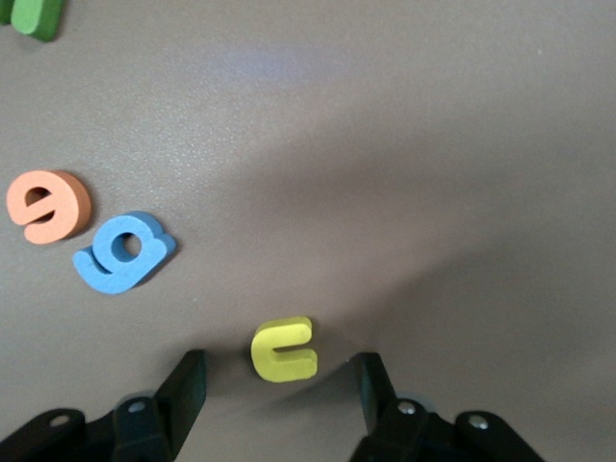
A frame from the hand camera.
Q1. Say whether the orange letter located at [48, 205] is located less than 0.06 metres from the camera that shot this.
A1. nope

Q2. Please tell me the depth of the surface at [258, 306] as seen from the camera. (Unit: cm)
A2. I'd say 14.8 centimetres.

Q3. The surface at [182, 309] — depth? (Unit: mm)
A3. I'd say 148 millimetres.

